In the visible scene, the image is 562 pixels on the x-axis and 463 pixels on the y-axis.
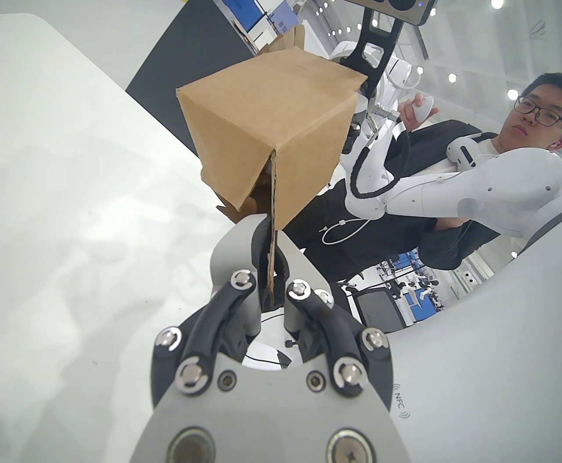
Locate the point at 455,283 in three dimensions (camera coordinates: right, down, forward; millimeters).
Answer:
(5373, 1471, 5930)

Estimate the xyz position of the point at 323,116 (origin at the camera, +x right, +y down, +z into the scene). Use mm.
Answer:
(27, -63, 111)

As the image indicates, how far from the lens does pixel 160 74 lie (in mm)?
830

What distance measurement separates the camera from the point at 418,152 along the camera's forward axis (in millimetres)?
718

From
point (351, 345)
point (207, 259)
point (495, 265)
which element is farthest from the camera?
point (495, 265)

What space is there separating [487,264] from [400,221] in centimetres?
657.4

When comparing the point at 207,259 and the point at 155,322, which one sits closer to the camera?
the point at 155,322

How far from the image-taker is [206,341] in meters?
0.07

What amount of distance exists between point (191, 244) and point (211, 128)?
0.34m

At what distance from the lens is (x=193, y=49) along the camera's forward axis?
779 millimetres

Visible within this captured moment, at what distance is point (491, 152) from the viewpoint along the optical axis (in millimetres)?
594

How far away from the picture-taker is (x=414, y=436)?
220 millimetres

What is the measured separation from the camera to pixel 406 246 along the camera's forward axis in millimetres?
694

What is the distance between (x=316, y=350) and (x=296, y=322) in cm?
1.2

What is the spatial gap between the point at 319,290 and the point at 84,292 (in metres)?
0.31

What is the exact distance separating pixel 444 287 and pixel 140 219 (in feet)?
25.05

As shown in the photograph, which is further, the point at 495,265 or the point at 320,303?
the point at 495,265

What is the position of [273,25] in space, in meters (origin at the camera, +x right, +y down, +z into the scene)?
(-0.003, -5.103, 4.843)

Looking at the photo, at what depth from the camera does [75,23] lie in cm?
122.3

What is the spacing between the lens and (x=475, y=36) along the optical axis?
11.559ft

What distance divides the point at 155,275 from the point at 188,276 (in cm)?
6.1

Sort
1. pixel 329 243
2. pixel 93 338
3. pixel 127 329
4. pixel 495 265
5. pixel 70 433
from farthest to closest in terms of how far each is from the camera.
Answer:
1. pixel 495 265
2. pixel 329 243
3. pixel 127 329
4. pixel 93 338
5. pixel 70 433

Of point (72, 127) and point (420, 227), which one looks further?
point (420, 227)
